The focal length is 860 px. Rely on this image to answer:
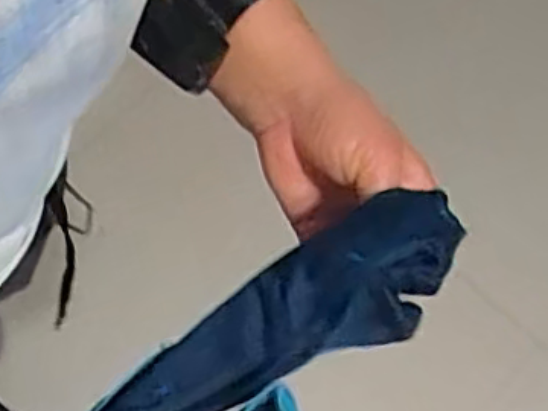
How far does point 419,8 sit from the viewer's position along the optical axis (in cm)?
215.4

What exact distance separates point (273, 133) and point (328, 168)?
41mm

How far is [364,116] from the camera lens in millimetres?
491

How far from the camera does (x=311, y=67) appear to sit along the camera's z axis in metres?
0.505

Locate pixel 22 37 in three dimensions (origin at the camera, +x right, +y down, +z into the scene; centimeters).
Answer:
(-9.5, -6.4, 32.1)

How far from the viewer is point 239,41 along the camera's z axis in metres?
0.511

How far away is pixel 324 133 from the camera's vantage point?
1.611ft

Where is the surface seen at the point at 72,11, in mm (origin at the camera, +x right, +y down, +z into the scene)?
(-79, -76, 338)

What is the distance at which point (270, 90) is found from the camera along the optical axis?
1.666ft

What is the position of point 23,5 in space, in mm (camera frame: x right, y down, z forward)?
(-92, -74, 314)

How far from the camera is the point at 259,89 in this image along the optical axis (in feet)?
1.672

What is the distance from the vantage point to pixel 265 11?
511 mm

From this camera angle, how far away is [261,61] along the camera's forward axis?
51.1 cm
